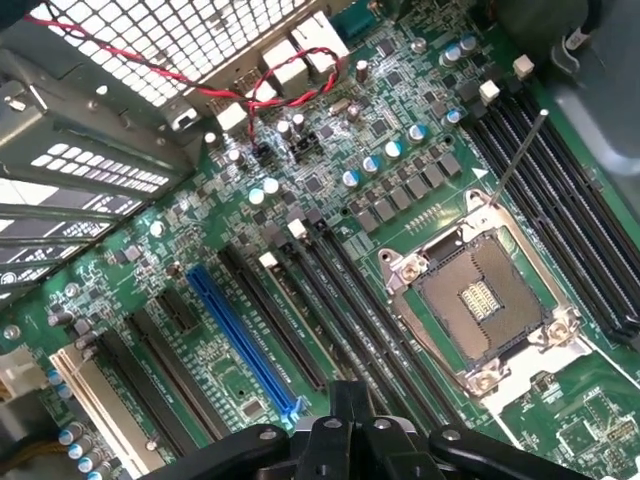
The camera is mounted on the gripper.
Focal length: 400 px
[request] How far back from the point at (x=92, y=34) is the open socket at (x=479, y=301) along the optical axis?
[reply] 0.095 m.
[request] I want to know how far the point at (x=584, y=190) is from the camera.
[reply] 0.202 m.
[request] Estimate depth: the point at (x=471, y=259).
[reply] 0.209 m.
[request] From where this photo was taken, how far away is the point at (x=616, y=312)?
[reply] 0.206 m.
